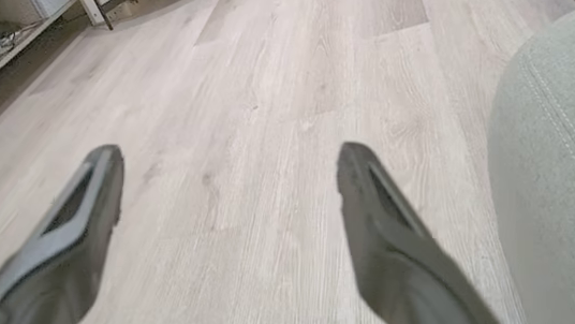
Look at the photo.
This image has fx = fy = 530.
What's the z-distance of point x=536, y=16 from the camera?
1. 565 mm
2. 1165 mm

2

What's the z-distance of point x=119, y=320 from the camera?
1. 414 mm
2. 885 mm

2

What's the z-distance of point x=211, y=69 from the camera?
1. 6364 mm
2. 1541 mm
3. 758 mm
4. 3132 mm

2

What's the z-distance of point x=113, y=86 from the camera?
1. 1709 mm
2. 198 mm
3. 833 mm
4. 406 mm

1

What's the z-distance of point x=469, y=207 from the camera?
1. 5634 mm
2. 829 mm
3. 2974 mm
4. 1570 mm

2

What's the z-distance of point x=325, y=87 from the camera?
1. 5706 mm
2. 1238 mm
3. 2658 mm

2

